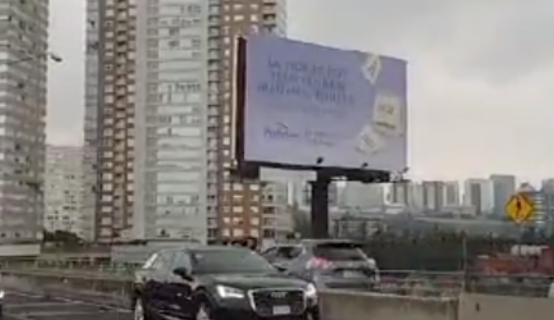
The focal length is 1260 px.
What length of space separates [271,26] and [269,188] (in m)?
8.75

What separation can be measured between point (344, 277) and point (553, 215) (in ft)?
80.9

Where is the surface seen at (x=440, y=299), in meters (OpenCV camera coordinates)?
(2.42, 2.06, 18.87)

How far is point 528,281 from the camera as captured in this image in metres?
33.3

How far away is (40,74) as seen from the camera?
71318 mm

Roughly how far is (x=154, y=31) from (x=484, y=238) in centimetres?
2877

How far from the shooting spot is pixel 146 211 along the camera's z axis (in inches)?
2742

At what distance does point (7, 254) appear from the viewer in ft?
230

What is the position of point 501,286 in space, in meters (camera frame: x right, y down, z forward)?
(5.79, 3.27, 33.03)

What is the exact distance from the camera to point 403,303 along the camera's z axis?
63.2 ft

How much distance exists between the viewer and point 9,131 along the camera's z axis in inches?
2695

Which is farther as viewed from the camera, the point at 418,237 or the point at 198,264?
the point at 418,237

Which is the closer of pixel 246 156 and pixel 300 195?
pixel 246 156

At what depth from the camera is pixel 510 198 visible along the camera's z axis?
26.7 metres

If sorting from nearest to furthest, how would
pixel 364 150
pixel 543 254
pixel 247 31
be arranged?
pixel 543 254 < pixel 364 150 < pixel 247 31

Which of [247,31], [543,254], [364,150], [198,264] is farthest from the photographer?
[247,31]

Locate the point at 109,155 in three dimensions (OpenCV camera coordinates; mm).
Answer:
(-10085, -276, 75750)

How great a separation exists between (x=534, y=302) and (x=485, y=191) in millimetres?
44959

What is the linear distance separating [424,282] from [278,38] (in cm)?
1114

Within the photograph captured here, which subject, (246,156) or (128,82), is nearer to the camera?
(246,156)

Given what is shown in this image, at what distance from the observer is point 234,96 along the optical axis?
4424 centimetres

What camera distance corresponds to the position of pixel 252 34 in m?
43.3

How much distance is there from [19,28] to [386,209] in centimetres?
2176
